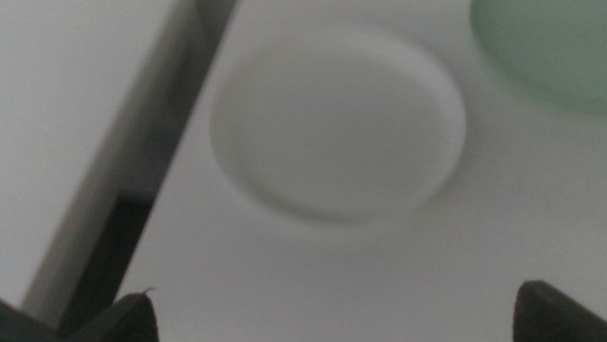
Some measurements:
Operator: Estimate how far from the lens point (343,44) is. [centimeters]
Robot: 48.5
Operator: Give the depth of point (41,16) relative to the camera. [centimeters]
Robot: 53.1
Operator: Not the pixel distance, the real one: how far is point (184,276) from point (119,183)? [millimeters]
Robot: 125
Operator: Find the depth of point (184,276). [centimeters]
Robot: 38.9
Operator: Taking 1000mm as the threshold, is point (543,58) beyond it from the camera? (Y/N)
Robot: N
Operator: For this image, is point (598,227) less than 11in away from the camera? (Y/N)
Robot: N
